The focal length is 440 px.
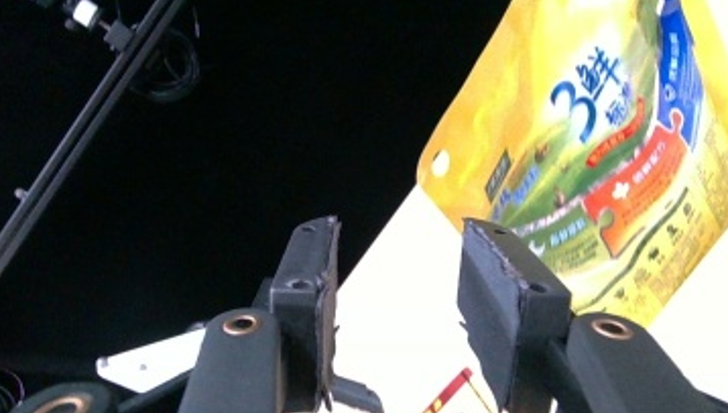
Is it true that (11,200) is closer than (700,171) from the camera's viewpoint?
No

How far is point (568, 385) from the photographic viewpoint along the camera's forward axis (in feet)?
0.22

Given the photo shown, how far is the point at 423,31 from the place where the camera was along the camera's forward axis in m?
1.09

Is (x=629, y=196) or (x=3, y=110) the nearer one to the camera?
(x=629, y=196)

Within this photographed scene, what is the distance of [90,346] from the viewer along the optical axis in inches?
40.28

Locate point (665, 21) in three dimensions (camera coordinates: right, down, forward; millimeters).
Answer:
(126, -77, 188)

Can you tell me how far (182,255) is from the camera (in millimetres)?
1020

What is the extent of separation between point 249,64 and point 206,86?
102mm

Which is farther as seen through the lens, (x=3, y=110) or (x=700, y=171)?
(x=3, y=110)

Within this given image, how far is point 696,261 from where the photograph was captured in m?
0.21

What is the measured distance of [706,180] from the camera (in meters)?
0.20

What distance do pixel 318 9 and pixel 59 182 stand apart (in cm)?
62.9

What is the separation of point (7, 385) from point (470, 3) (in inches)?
56.90

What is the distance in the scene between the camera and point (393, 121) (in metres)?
1.13

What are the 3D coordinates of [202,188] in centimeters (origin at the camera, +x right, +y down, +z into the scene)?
(-36.5, -4.1, 98.9)

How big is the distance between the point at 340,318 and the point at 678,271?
1.183ft

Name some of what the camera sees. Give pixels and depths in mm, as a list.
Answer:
- yellow pouch (602, 141): 176 mm

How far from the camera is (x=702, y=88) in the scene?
0.20 m
